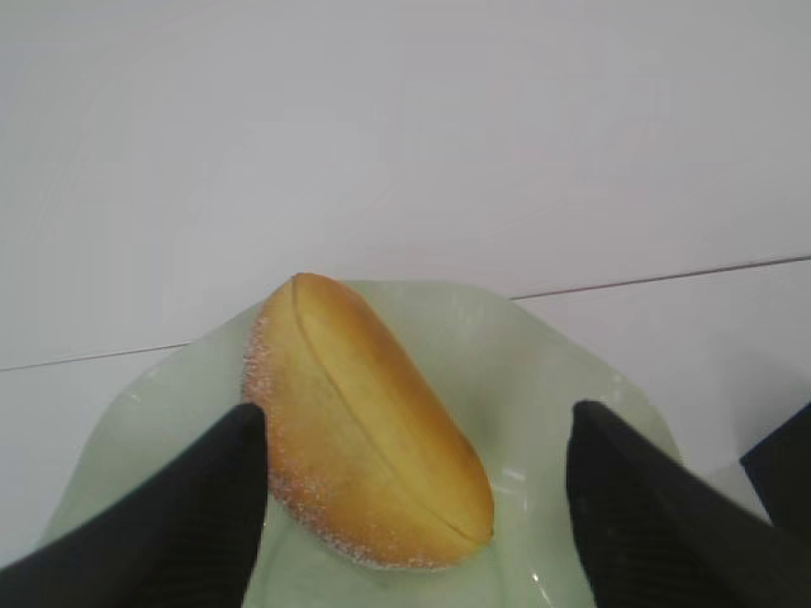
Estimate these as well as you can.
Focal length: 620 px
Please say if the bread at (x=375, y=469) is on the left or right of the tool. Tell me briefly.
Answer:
For the bread at (x=375, y=469), it's left.
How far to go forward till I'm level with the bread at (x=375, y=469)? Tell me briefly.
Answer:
2.6 inches along the approach axis.
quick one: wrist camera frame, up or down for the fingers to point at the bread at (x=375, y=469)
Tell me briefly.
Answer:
Should be down.
